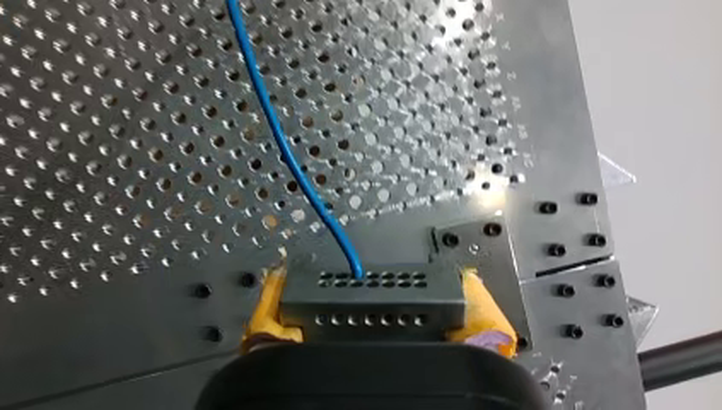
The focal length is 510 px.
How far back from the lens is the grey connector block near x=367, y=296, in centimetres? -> around 11 centimetres
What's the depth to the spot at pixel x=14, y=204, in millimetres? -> around 332 millimetres
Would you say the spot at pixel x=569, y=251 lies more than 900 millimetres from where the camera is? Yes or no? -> no
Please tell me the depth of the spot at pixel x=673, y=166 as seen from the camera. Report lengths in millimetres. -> around 401 millimetres
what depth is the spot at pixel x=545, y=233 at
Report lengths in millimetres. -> around 360 millimetres
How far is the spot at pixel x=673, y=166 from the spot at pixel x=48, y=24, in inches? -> around 18 inches
